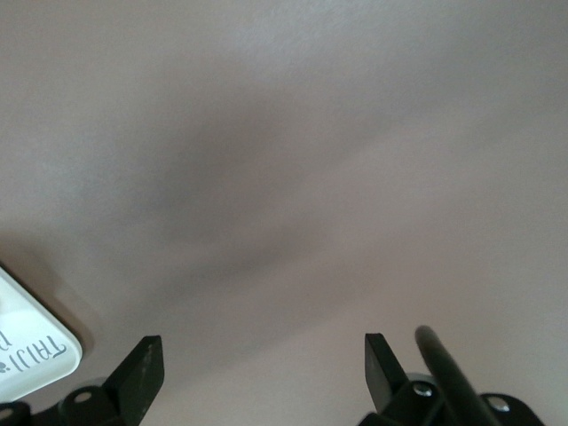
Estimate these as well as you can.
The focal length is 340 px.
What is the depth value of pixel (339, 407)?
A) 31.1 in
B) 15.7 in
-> B
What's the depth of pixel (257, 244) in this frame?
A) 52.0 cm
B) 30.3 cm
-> B
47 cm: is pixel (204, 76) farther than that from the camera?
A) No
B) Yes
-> A
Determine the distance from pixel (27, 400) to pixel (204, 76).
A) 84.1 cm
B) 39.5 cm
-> B
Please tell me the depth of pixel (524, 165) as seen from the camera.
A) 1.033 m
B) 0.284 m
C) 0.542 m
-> B
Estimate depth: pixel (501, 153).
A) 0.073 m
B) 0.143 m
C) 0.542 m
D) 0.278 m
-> D
